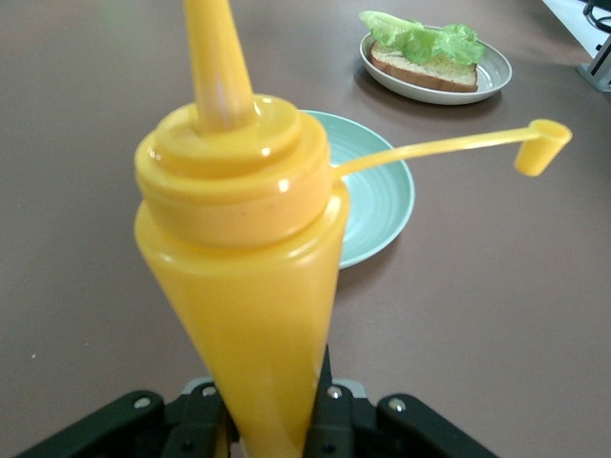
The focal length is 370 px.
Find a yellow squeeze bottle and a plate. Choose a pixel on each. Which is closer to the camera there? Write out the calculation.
Yellow squeeze bottle: pixel (242, 214), depth ≈ 6.2 cm
Plate: pixel (380, 190), depth ≈ 33.0 cm
Depths: 6.2 < 33.0
Closer to the camera: yellow squeeze bottle
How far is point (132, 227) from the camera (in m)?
0.301
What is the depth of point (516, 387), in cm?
23.3
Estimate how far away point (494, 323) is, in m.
0.262
